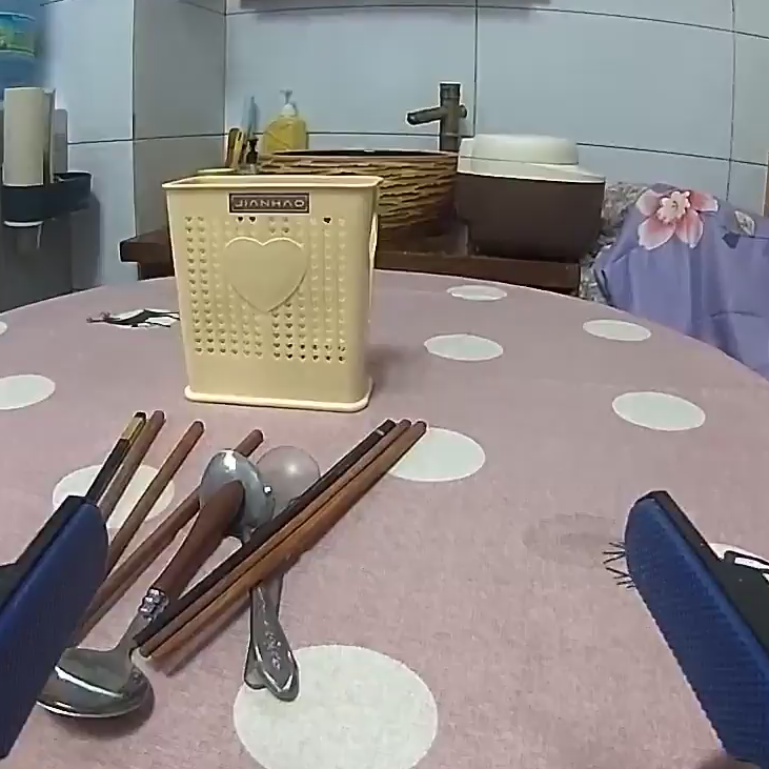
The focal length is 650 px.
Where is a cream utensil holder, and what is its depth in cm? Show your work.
Location: (276, 295)
Edge pixels: (178, 287), (370, 294)
Size in the image = sqrt((370 - 178)^2 + (294 - 287)^2) = 192 px
Physical size: about 13.1 cm
Depth = focal length * physical size / size in the image = 650 * 13.1 / 192 = 44.3 cm
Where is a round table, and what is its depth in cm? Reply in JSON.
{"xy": [470, 742], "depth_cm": 18.0}
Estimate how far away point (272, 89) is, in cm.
143.8
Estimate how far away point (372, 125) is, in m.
1.415
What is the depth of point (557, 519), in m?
0.313
